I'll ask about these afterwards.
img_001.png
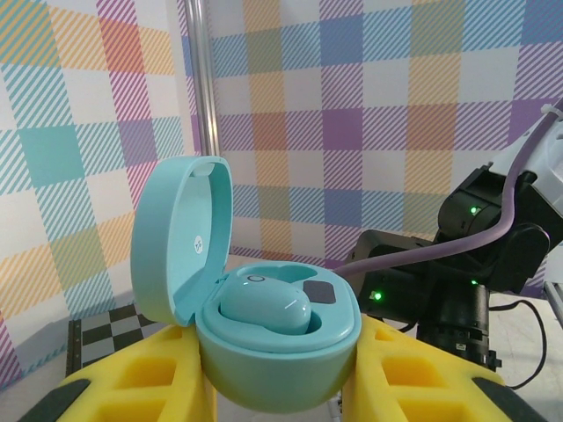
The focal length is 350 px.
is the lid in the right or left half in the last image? left
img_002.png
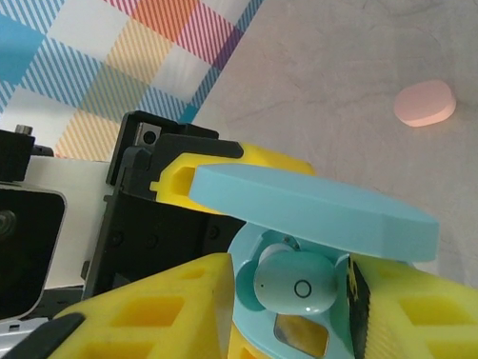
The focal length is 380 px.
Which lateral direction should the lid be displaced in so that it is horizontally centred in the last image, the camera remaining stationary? left
